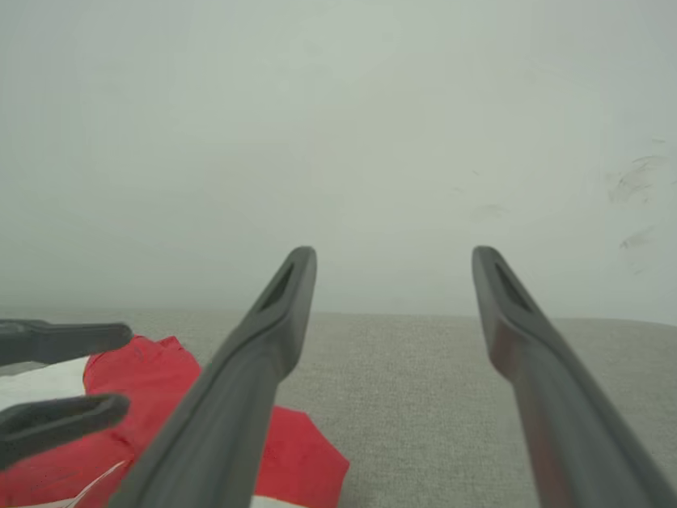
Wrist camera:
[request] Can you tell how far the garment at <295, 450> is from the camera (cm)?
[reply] around 21.5 cm
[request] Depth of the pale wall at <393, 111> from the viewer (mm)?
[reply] around 522 mm
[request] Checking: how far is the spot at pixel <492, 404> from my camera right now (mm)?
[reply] around 293 mm
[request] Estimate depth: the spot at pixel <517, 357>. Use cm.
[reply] around 7.3 cm
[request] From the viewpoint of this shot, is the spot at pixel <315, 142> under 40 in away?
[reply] yes
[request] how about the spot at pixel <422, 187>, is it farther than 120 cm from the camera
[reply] no
